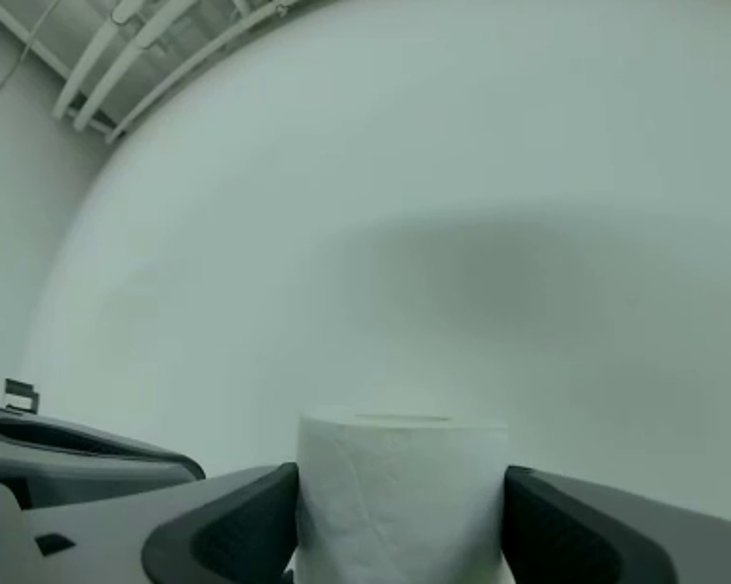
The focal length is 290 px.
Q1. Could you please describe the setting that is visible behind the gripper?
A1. It is an indoor space with a plain pale wall and pipes along the ceiling.

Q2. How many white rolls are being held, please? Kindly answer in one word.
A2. One

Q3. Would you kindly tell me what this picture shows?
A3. A gripper with dark-padded fingers is holding a white roll in front of a plain pale wall, with pipes overhead in the upper left.

Q4. The roll near (404, 564): less than 6 centimeters from camera?
A4. no

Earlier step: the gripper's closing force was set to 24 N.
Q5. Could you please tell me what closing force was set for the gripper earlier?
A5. The closing force was set to 24 N.

